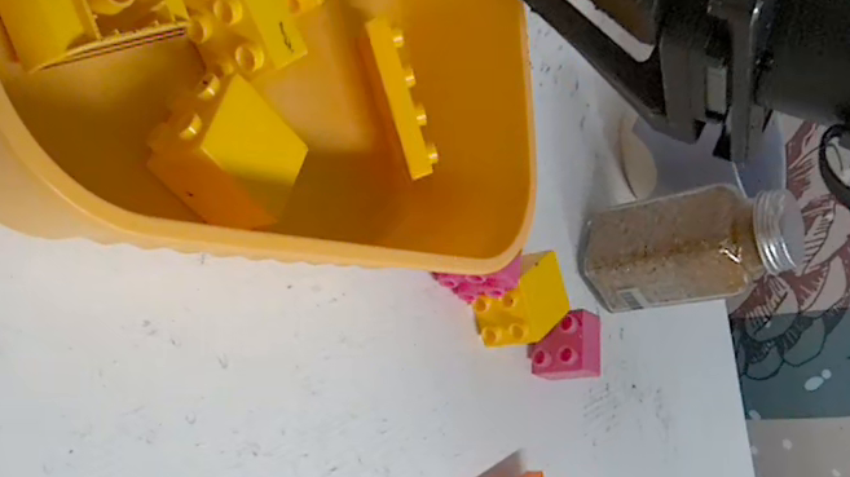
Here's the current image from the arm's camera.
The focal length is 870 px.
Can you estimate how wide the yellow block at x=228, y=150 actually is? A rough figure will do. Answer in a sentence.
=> Edge to edge, the yellow block at x=228, y=150 spans 5 cm.
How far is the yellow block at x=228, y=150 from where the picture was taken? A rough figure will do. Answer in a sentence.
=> Seen from the camera, the yellow block at x=228, y=150 lies at a depth of 29 cm.
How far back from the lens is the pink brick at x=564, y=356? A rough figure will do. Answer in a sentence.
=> The range from the camera to the pink brick at x=564, y=356 is 46 cm.
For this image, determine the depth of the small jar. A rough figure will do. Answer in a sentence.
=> The image puts the small jar at a depth of 49 cm.
